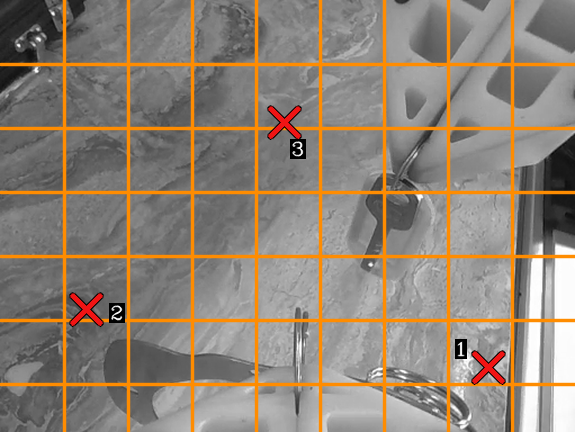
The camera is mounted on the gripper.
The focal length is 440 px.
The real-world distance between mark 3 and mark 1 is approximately 264 millimetres.
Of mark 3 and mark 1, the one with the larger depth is mark 3.
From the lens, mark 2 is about 294 millimetres away.
